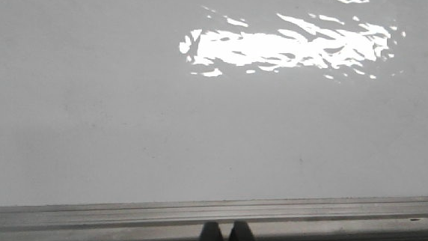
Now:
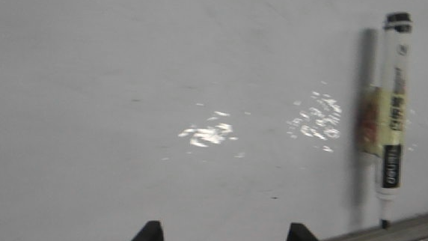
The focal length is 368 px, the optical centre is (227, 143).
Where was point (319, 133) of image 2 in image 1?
out of view
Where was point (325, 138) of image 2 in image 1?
out of view
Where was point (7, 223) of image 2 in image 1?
[173, 98]
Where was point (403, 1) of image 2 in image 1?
out of view
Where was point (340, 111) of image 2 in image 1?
out of view
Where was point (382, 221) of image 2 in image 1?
out of view
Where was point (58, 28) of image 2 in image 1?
out of view
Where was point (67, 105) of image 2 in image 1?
[234, 1]
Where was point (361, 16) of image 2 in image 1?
out of view
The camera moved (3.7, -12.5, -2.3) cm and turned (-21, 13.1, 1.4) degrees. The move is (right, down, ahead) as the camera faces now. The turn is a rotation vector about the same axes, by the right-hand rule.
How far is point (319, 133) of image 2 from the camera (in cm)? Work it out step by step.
Match in image 1: out of view, so can't triangulate
Depth by eye ≈ 23.3 cm
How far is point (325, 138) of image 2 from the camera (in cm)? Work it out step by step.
Match in image 1: out of view, so can't triangulate
Depth by eye ≈ 23.5 cm
